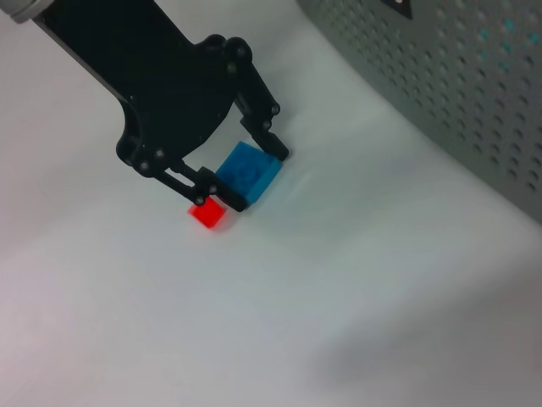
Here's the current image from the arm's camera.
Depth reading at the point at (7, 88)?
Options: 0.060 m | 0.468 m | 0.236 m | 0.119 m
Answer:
0.468 m
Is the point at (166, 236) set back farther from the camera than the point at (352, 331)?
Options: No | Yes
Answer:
Yes
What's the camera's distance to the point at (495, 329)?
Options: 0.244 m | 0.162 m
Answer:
0.244 m
